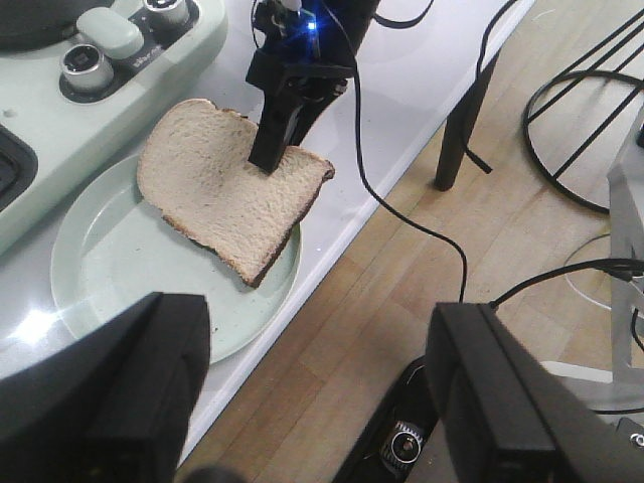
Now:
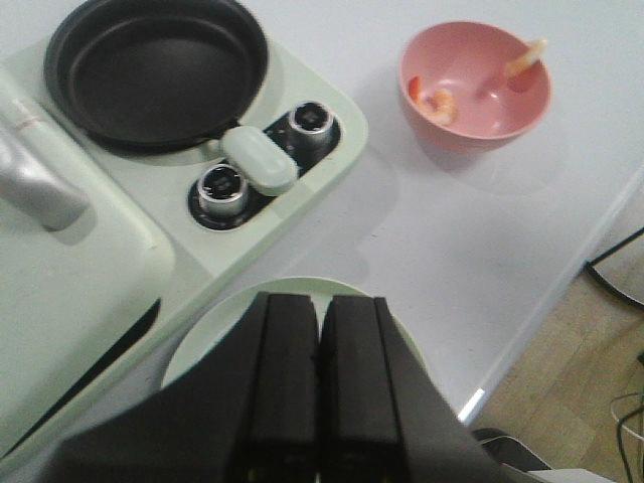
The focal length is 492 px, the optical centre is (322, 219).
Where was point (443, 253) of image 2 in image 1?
hidden
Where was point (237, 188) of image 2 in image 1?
[96, 61]
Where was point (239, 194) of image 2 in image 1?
[97, 65]
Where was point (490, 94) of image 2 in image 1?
out of view
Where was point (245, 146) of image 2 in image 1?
[93, 20]
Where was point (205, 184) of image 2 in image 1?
[66, 61]
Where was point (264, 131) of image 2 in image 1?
[128, 20]
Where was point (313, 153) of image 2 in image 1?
[173, 33]
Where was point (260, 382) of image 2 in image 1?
on the gripper
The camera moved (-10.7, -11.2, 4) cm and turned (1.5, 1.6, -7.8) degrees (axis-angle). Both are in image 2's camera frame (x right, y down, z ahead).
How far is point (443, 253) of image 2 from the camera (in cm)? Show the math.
In image 1: hidden, so can't triangulate
Depth ~ 41.4 cm
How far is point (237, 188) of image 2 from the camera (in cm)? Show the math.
In image 1: (96, 61)
Lens distortion: small
Without the rotation = (96, 61) rotated by (-1.5, -1.6, 7.8) degrees = (104, 43)
Disparity in y = 43 - 188 = -145 px
Pixels from centre = 43 - 219 = -176 px
Depth = (focal length * move down - pixels from centre * move ahead) / disparity = (492 * (-11.2) - (-176) * 4) / (-145) = (-5510.4 - (-704)) / (-145) = -4806.4 / (-145) = 33.1 cm
